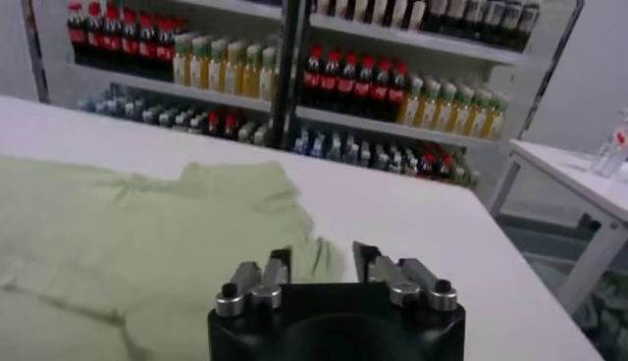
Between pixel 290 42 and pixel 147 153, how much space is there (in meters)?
0.791

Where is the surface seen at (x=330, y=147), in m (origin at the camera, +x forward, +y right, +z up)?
(1.461, 0.057, 0.164)

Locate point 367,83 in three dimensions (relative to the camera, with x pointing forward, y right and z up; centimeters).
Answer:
(133.9, 20.6, 41.4)

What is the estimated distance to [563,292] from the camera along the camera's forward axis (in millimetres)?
861

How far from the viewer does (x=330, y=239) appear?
1.488 feet

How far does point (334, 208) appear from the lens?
529mm

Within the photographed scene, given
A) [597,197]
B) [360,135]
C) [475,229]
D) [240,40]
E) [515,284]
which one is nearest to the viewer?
[515,284]

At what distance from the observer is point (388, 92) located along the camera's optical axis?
1.347m

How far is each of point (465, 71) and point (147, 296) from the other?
170.9 centimetres

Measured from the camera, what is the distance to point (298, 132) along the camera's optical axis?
1.581 meters

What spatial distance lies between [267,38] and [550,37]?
3.846 feet

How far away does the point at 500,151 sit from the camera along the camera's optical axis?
140.7 cm

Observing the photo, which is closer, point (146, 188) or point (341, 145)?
point (146, 188)

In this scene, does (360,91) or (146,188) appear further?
(360,91)

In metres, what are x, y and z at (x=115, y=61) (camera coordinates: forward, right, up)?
(1.367, -0.858, 0.521)

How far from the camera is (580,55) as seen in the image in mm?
1739

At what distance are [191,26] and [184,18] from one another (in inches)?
1.81

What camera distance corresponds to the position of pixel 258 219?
1.521 ft

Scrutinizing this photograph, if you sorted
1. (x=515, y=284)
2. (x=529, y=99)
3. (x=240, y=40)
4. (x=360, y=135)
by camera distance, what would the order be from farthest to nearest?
(x=360, y=135) > (x=240, y=40) > (x=529, y=99) > (x=515, y=284)

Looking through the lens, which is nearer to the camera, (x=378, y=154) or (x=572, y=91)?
(x=378, y=154)

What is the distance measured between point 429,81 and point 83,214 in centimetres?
130.9

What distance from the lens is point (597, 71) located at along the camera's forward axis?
69.58 inches

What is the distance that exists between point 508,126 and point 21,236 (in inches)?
59.95
